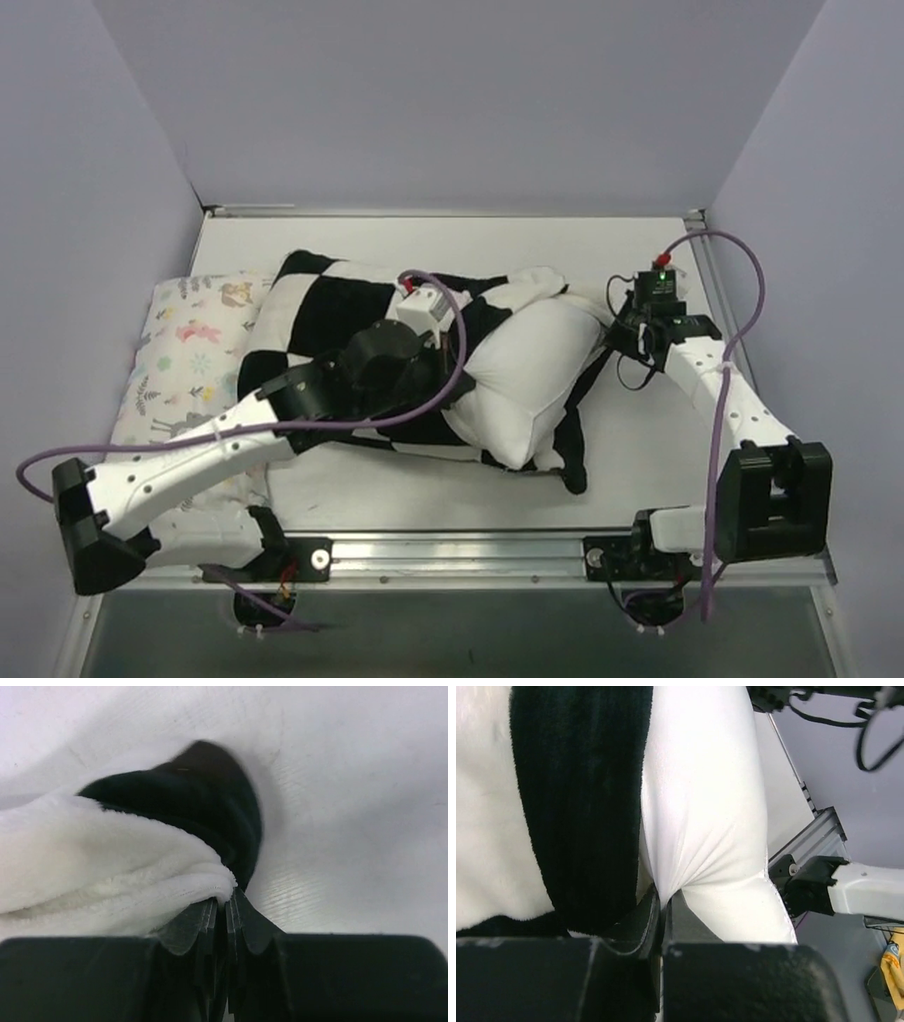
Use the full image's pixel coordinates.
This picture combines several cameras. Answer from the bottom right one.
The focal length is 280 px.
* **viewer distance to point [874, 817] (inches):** 24.0
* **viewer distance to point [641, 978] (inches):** 2.1
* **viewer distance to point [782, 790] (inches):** 23.3
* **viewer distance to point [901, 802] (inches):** 21.9
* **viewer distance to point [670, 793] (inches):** 5.3
